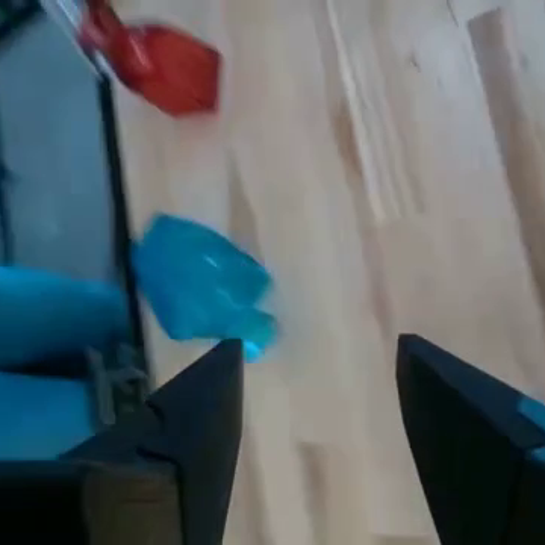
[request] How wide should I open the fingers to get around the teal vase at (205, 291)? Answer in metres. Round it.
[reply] 0.10
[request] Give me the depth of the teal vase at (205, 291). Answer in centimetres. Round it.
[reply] 35
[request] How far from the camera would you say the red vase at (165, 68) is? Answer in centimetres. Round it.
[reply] 37
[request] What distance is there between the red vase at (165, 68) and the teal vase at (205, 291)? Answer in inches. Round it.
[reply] 7
